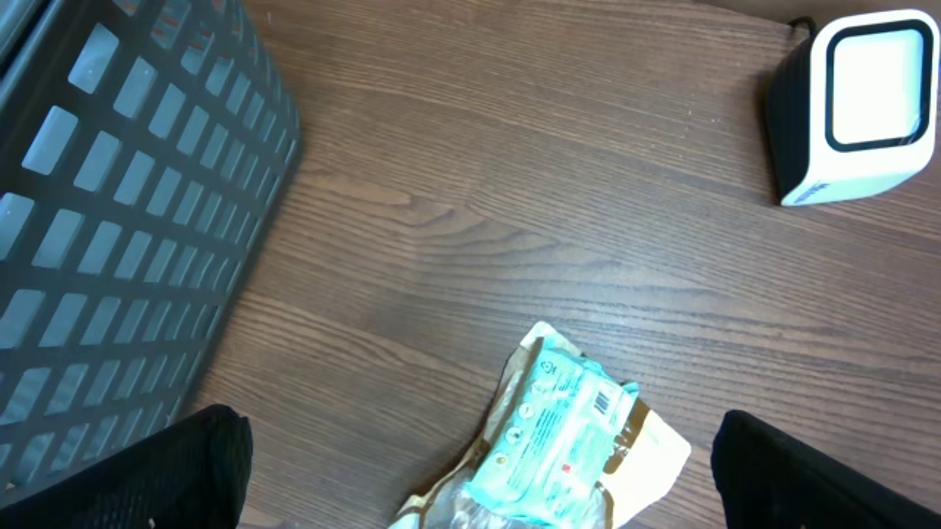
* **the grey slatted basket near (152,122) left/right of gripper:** left
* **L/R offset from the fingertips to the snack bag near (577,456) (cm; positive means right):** +7.3
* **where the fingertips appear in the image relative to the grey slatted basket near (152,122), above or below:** below
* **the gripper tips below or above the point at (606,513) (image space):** above
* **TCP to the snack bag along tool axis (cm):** 17.0
